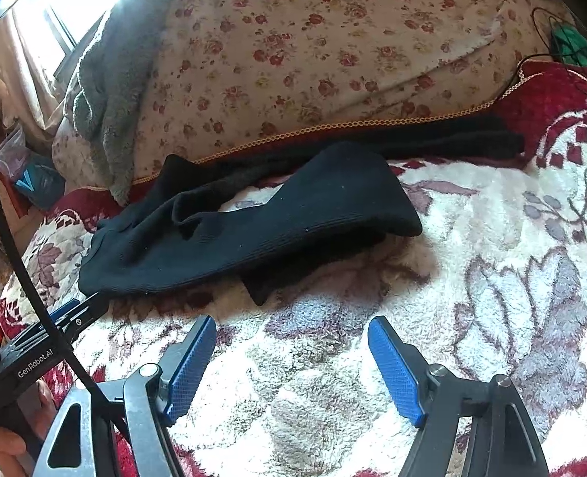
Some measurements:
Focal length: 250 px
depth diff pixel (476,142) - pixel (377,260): 5.6 centimeters.
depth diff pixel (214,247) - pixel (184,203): -4.8 centimeters.
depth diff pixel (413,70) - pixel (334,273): 10.8 centimeters.
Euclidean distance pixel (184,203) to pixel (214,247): 8.8 centimeters.
